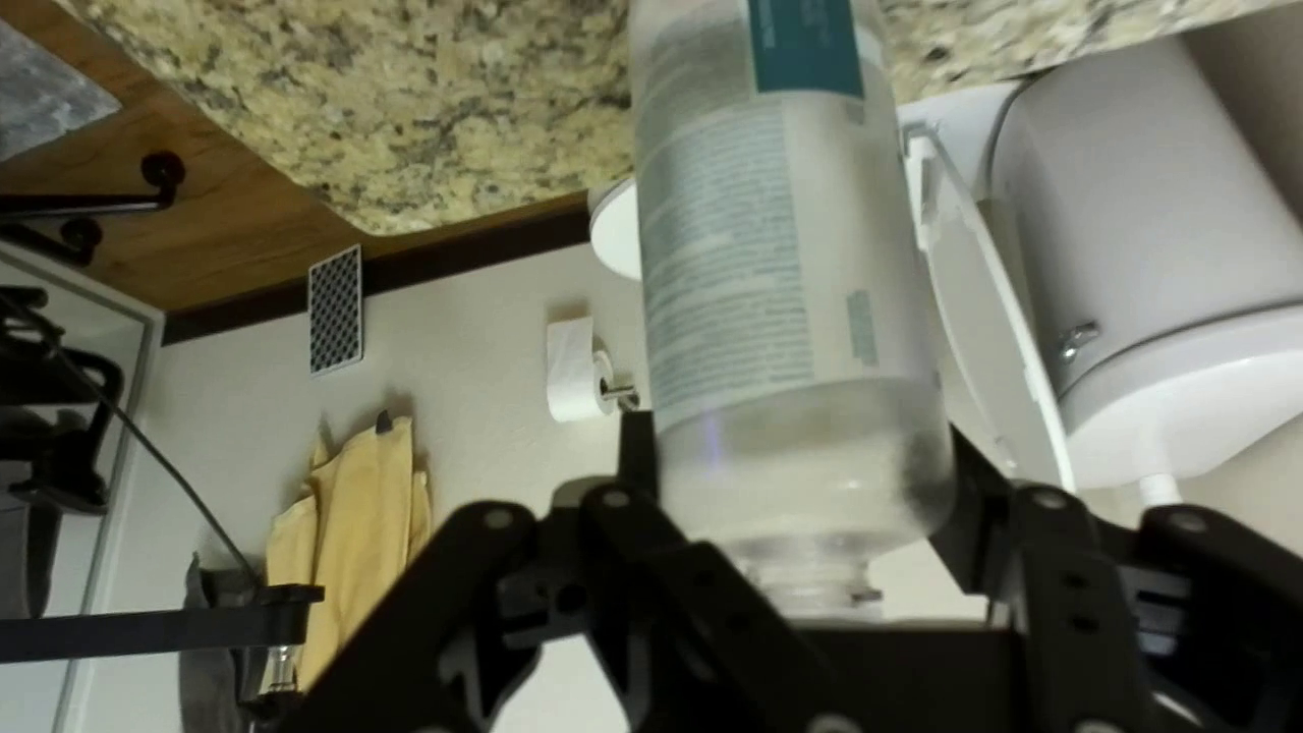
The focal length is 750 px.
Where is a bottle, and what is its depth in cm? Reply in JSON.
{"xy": [802, 429], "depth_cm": 12.7}
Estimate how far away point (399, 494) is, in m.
1.50
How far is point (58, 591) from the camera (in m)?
1.74
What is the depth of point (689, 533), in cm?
13.2
